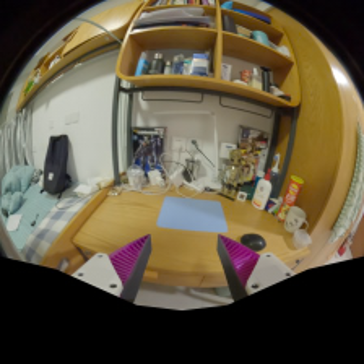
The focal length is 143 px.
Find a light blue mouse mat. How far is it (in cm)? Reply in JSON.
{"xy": [192, 213], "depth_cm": 57.6}
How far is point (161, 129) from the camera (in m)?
0.717
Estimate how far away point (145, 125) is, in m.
0.792
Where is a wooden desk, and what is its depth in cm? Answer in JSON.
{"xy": [122, 220], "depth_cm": 50.5}
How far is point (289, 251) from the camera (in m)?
0.363
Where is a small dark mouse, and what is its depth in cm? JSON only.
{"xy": [252, 244], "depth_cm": 39.3}
